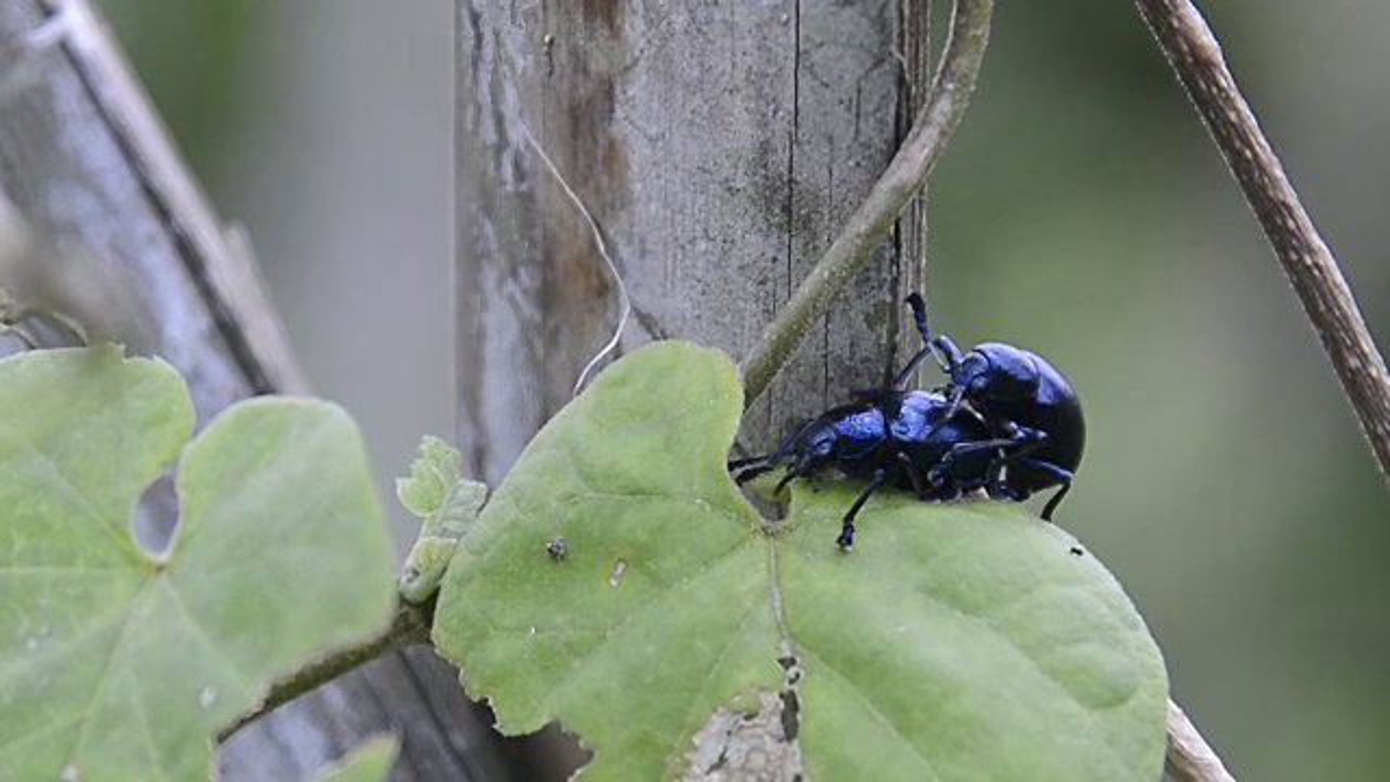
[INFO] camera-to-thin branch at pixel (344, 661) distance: 117 mm
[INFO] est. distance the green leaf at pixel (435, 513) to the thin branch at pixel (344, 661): 8 mm
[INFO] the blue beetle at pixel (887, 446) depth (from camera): 117 mm
